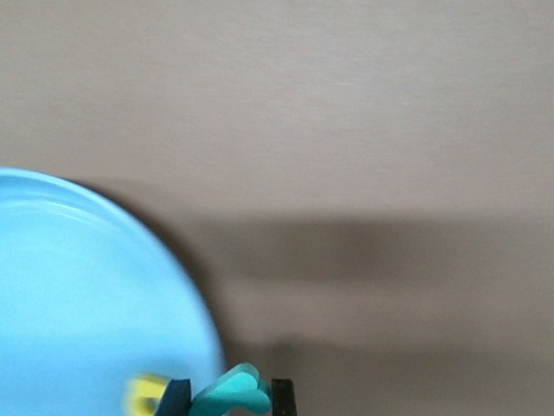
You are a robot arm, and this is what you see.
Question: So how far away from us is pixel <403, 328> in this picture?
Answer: 21.2 cm

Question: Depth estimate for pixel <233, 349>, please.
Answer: 22.2 cm

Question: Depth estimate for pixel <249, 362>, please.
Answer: 22.2 cm

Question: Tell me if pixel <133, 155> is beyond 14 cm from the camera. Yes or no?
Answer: Yes

